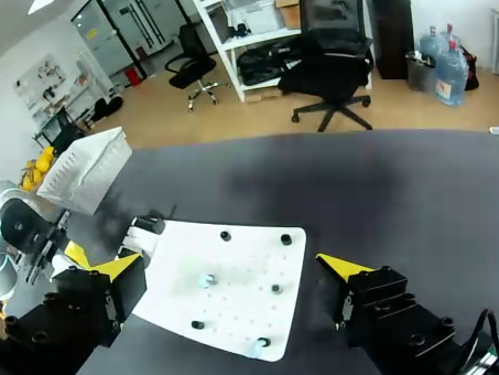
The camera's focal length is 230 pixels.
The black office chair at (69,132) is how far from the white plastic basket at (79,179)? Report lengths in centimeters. approximately 235.7 centimeters
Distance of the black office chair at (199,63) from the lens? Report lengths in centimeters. approximately 208.6 centimeters
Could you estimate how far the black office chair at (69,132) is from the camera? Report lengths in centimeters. approximately 232.6 centimeters
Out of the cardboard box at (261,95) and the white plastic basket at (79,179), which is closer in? the white plastic basket
